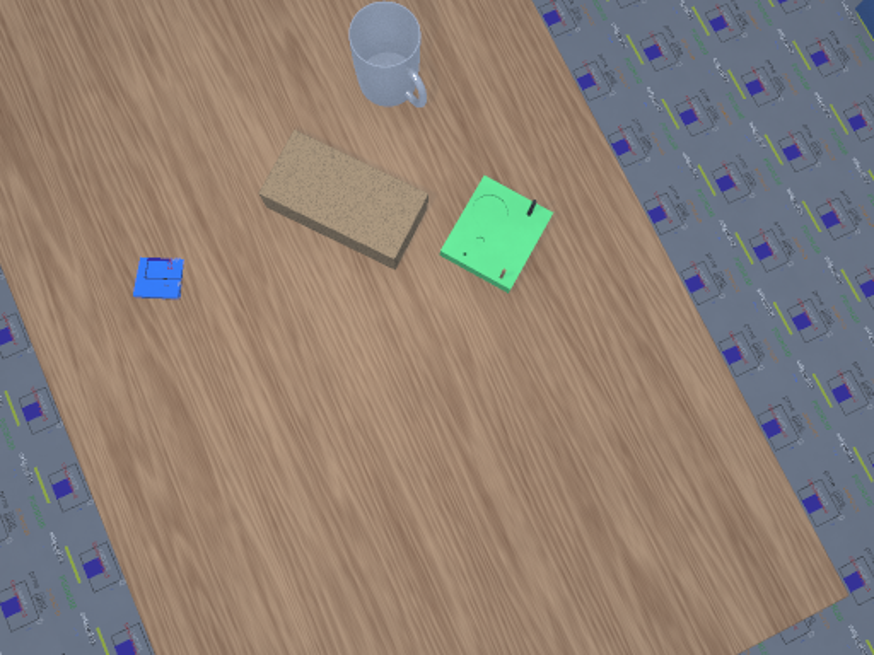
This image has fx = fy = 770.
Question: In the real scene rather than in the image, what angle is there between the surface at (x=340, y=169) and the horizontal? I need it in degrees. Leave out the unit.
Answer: 0

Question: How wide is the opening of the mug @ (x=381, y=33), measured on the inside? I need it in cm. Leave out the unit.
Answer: 8.7

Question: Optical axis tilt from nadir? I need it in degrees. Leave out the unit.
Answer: 10

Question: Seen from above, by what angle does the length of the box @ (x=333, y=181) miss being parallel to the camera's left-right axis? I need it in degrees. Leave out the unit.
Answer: 26

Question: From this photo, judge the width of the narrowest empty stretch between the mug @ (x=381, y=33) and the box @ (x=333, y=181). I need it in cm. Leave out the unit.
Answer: 9.9

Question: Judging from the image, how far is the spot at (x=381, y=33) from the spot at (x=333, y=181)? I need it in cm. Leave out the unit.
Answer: 22.2

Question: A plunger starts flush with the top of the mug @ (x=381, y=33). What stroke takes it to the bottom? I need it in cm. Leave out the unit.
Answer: 11.4

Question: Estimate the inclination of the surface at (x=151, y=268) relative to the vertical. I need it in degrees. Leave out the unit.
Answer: 78

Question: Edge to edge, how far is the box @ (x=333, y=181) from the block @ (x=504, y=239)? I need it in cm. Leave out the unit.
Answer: 4.4

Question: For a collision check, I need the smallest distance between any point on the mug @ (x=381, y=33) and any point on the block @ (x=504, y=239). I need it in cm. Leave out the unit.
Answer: 12.1

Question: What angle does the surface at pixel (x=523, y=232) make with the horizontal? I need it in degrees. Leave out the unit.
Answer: 0

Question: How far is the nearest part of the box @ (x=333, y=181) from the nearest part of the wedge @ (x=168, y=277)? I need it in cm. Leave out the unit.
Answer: 12.9

